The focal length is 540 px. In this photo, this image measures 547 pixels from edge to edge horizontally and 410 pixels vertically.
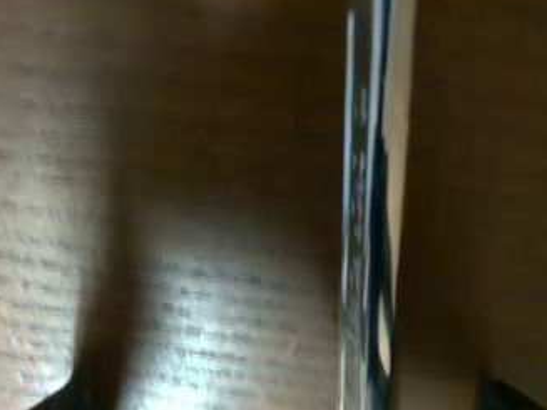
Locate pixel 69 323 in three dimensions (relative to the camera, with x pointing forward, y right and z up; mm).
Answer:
(92, -35, -20)

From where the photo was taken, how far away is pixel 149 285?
3.53 inches

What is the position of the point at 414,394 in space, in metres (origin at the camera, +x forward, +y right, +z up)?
(0.097, 0.026, -0.034)

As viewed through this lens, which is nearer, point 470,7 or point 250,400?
point 470,7

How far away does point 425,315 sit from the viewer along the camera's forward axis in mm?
91

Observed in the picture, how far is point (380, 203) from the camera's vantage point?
0.276ft

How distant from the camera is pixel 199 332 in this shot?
0.09 metres

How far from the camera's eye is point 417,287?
0.292ft

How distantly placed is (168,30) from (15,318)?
0.06 meters

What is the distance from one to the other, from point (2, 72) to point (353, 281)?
2.43 inches

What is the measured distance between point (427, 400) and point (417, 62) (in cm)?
6.0

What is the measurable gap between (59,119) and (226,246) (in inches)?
1.24

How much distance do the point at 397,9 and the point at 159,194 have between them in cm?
4.4

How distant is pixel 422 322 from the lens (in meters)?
0.09

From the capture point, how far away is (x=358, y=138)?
8.1 centimetres

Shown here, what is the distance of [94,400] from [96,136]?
46 millimetres

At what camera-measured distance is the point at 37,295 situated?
0.297 ft

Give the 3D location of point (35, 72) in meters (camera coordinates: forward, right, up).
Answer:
(0.078, -0.034, 0.019)

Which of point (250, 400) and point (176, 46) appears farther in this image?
point (250, 400)

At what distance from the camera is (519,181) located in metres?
0.08
